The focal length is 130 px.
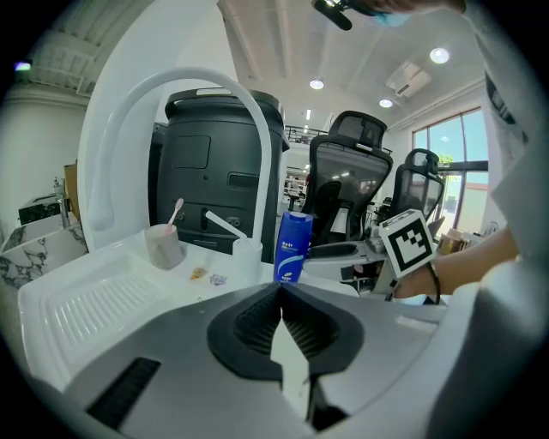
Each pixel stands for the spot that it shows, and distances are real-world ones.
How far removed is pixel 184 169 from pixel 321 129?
586.5cm

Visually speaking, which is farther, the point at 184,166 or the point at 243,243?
the point at 184,166

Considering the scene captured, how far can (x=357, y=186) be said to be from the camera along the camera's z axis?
0.683 metres

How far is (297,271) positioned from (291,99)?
608.0 cm

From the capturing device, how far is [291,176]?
5180mm

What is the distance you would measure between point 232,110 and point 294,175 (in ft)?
16.643

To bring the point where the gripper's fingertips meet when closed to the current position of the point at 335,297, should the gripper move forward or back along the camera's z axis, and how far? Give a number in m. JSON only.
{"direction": "back", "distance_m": 0.039}

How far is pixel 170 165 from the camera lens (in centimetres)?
40.5

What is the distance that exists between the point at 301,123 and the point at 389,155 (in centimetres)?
541.9

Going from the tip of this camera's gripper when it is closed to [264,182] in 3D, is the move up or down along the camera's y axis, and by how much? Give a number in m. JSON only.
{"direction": "up", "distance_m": 0.110}

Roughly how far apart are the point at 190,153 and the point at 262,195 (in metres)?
0.408

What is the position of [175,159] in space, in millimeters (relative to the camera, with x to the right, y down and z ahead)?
(-387, -225, 401)

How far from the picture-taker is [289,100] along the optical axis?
404.3cm

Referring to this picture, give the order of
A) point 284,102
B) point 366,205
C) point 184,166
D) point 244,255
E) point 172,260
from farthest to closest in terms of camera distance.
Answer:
point 284,102 > point 366,205 > point 184,166 > point 172,260 > point 244,255

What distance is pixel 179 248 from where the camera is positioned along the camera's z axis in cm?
29.2

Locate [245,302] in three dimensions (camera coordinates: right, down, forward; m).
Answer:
(-0.018, 0.050, 0.068)

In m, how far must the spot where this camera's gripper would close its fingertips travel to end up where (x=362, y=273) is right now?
0.131

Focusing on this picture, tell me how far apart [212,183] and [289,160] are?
5165 mm

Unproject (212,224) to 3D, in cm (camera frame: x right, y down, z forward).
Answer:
(-24.7, 2.3, 47.2)

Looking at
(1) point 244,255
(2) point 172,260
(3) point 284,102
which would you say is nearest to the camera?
(1) point 244,255

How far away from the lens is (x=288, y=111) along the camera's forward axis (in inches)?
172.12

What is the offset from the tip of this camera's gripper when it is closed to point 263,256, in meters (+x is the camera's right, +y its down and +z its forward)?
(-0.063, 0.120, 0.456)

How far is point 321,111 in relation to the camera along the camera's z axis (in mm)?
4098

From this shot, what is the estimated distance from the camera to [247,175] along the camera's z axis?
45.2cm

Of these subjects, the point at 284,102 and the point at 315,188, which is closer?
the point at 315,188

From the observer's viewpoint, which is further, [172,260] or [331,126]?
[331,126]

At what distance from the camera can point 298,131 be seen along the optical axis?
474.1 cm
